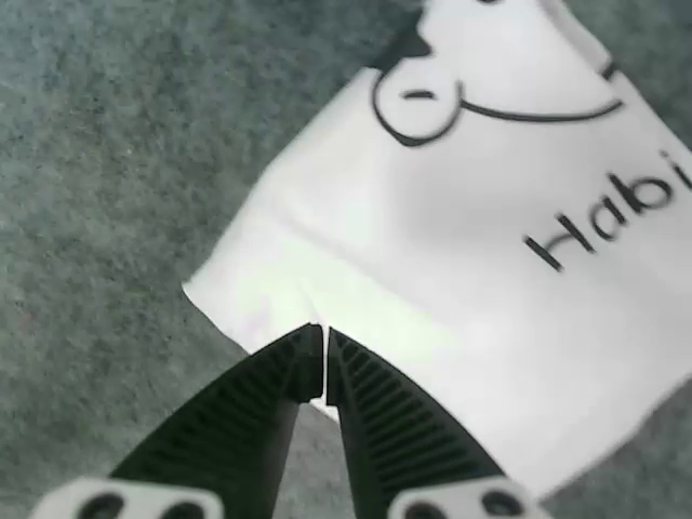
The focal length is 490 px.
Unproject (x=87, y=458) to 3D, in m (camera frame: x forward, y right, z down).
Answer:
(0.214, -0.118, 0.087)

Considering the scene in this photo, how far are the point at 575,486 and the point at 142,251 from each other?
21.0 centimetres

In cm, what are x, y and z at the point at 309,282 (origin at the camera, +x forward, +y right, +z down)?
(17.4, -1.7, 0.8)

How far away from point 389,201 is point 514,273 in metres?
0.053

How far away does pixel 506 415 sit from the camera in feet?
0.638

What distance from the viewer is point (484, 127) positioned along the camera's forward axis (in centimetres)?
15.8

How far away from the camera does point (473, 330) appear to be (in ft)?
0.602

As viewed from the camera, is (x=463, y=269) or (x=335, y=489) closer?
(x=463, y=269)

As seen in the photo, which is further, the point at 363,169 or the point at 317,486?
the point at 317,486

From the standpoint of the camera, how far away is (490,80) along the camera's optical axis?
152mm

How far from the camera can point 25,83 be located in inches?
6.28

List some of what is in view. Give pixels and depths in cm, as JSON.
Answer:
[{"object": "white shirt", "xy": [465, 261], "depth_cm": 17.4}]

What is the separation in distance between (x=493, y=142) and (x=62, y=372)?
188 mm

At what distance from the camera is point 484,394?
192 millimetres

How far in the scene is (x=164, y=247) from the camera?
180 millimetres

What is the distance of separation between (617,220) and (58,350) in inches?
8.54

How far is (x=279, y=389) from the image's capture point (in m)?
0.104

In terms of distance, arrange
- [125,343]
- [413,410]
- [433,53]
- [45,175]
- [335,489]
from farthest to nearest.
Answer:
[335,489] > [125,343] > [45,175] > [433,53] > [413,410]
